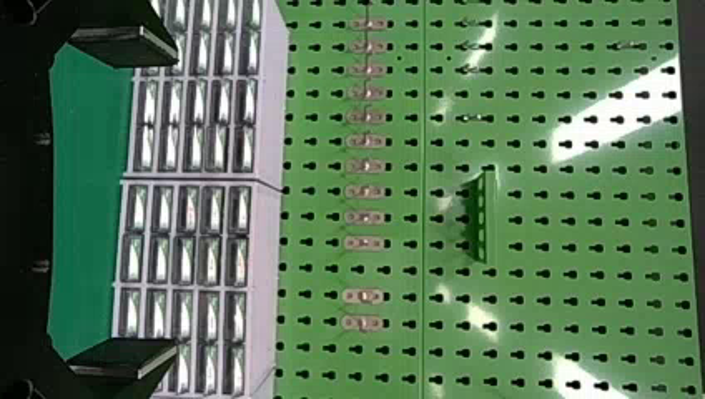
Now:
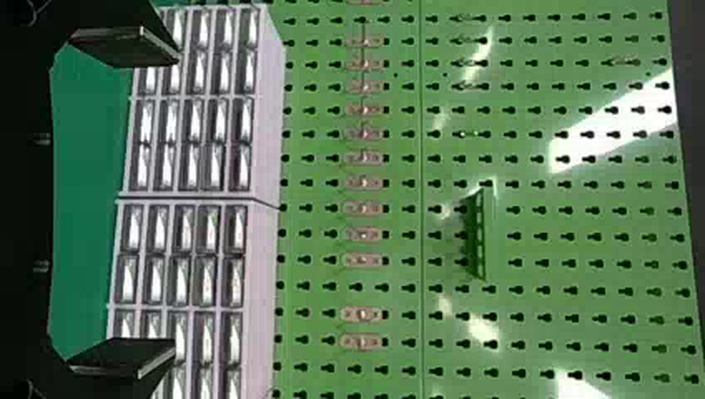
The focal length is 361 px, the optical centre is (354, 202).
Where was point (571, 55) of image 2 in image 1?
[576, 39]
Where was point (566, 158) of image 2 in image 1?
[568, 143]
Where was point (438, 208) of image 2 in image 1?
[440, 192]
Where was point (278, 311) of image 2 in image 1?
[281, 292]
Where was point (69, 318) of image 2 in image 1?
[76, 295]
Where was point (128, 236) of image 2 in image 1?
[133, 216]
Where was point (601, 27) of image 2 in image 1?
[607, 10]
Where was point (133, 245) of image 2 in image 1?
[138, 225]
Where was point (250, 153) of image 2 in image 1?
[253, 135]
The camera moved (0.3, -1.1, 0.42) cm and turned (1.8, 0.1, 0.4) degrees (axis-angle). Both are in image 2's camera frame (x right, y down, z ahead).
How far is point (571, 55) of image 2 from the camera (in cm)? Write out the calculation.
Same point in image 1: (576, 39)
Lens distortion: small
Without the rotation = (576, 39) rotated by (-1.8, -0.1, -0.4) degrees = (571, 51)
Parallax in y = 51 − 55 = -4 px, too small to triangulate
Depth ≈ 71.4 cm
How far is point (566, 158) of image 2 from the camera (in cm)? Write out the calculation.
Same point in image 1: (568, 143)
Lens distortion: small
Without the rotation = (568, 143) rotated by (-1.8, -0.1, -0.4) degrees = (566, 153)
Parallax in y = 153 − 158 = -5 px, too small to triangulate
Depth ≈ 70.2 cm
